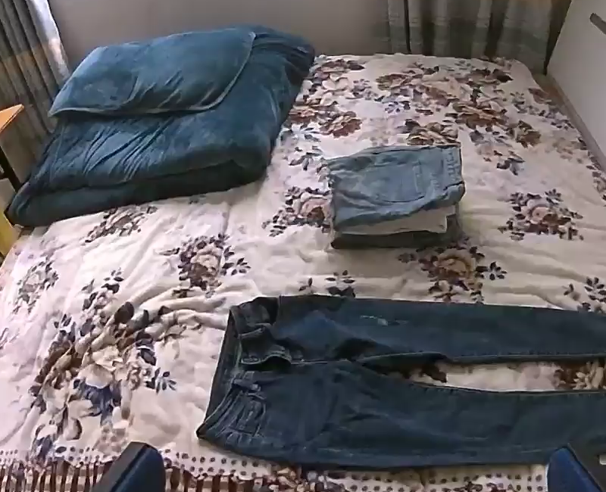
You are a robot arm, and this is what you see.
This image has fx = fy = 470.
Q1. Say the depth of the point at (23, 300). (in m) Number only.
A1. 1.10

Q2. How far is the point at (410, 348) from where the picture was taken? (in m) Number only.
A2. 0.82

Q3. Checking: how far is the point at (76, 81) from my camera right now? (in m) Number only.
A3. 1.44

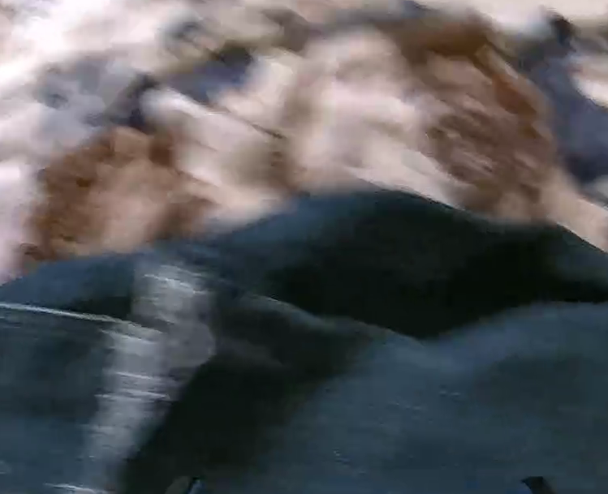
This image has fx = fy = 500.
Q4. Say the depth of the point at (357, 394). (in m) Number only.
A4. 0.18

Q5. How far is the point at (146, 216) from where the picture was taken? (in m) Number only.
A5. 0.25

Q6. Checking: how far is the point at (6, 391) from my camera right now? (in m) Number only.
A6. 0.21

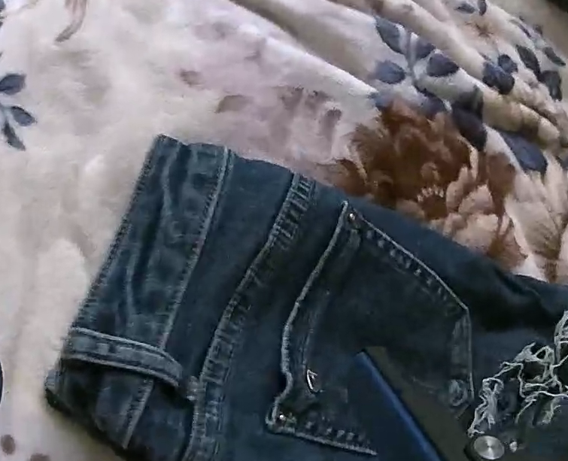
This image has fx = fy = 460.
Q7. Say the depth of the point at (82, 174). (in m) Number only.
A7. 0.22

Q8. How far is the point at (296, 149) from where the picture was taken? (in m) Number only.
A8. 0.26

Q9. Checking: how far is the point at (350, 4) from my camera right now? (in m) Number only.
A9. 0.29

